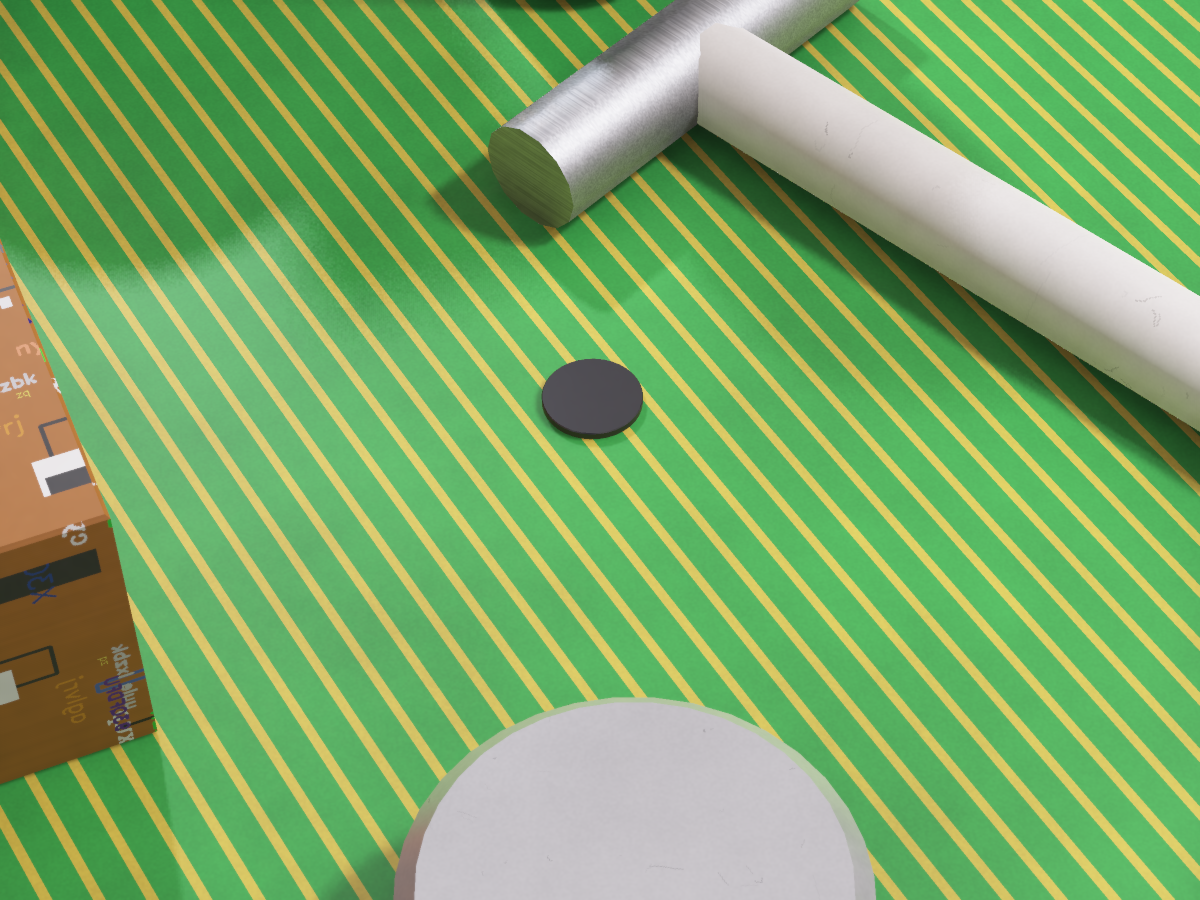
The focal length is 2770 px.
The estimated depth of the surface at (440,682) from the camera is 55 cm.
A string stretched from the surface at (477,192) to the surface at (558,390) would measure 7 cm.
The straight-line distance between the surface at (440,682) and the coin at (592,398) is 8 cm.
The estimated depth of the coin at (592,398) from the camera is 60 cm.
In this image, the depth of the surface at (796,33) is roughly 66 cm.
